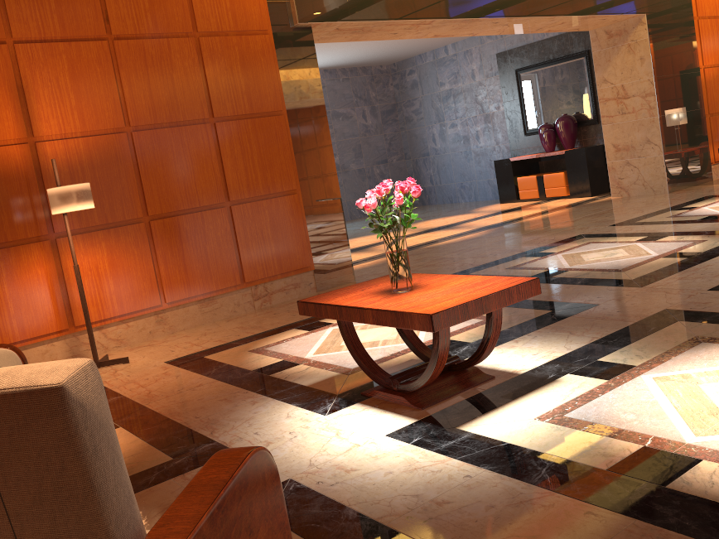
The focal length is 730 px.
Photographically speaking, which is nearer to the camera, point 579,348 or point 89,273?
point 579,348

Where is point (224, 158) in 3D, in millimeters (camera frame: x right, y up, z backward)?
(-1279, 1057, -6982)

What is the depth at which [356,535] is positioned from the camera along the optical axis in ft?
8.30

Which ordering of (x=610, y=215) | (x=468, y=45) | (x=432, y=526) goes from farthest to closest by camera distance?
(x=468, y=45) > (x=610, y=215) > (x=432, y=526)

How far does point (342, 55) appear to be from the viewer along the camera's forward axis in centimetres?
1476

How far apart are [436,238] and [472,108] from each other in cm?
597

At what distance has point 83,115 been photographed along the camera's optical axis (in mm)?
6234

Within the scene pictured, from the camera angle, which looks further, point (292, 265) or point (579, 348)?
point (292, 265)

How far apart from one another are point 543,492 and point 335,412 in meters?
1.45

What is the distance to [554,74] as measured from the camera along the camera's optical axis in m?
13.6

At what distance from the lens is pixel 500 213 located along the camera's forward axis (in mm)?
12588

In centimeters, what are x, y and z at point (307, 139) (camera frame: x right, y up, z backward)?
(-53, 134, -755)

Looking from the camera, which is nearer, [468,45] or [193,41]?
[193,41]

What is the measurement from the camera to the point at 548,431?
10.1 feet

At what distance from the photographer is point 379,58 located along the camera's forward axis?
635 inches

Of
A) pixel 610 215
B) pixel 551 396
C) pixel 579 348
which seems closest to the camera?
pixel 551 396

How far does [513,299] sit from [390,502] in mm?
1235

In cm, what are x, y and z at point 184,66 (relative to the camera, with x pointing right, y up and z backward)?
(-161, 187, -673)

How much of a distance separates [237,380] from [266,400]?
0.59m

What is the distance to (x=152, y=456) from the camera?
3.65 metres

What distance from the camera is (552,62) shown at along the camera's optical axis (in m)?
13.6

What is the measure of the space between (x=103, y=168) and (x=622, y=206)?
7.32 meters

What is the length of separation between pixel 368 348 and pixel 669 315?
193 cm
